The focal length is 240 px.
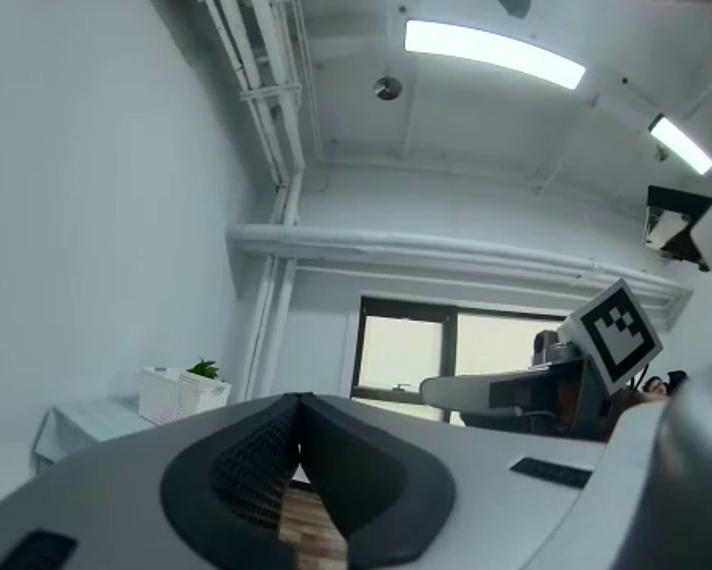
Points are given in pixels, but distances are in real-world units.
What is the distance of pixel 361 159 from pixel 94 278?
7.992 ft

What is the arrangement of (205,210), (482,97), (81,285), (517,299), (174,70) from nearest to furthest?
(81,285), (174,70), (205,210), (482,97), (517,299)

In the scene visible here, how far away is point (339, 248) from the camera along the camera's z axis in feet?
5.939

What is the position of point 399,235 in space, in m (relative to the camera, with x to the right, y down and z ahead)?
(0.306, -0.336, 1.670)

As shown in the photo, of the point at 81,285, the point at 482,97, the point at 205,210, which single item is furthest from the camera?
the point at 482,97

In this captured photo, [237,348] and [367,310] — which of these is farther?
[367,310]

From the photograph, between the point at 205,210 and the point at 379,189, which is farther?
the point at 379,189

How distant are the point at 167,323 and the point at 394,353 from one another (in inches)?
73.71

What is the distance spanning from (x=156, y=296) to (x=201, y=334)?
1.778 ft

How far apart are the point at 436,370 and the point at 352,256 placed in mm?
1346

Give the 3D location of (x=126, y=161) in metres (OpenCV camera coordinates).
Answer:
(-0.965, -0.559, 0.663)

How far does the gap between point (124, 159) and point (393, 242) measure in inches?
63.42

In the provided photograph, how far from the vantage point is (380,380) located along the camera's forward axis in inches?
84.33

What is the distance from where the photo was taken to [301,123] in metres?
1.946

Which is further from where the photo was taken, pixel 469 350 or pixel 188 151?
pixel 469 350

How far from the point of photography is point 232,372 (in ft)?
6.066

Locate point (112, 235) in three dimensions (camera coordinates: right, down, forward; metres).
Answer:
(-1.003, -0.211, 0.664)

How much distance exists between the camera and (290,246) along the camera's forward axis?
1821 mm

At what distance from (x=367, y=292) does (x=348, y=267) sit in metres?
0.281

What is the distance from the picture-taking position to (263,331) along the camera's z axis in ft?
5.755

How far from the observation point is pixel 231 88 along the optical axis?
1367 millimetres

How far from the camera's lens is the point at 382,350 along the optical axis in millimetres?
2222

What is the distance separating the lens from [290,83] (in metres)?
1.199
